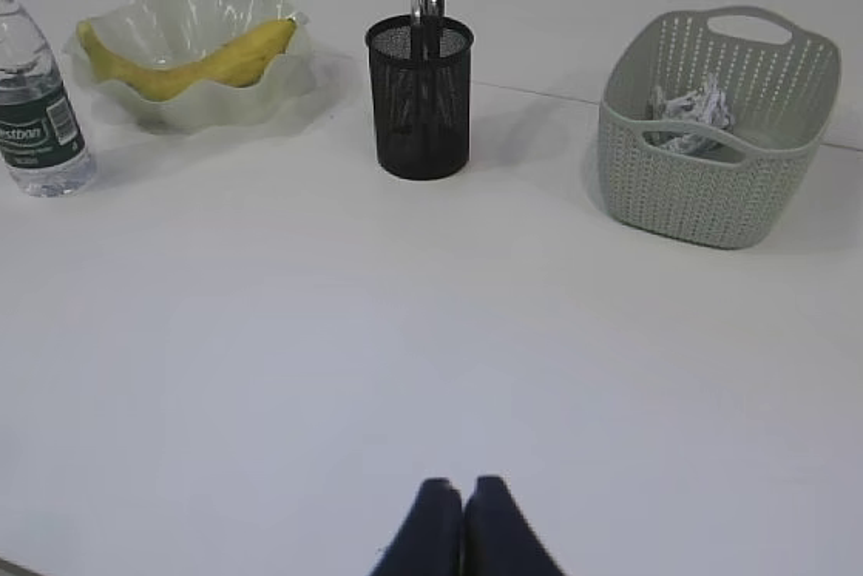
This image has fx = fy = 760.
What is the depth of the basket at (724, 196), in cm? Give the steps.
Real size ≈ 15.8 cm
Edges: (608, 87), (813, 155)
Size in the image = √((813 - 608)² + (155 - 87)²) = 216 px
Distance = focal length × real size / size in the image = 760 × 15.8 / 216 = 55.6 cm
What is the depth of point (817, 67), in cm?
60.9
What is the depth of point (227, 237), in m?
0.566
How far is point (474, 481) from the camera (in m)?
0.413
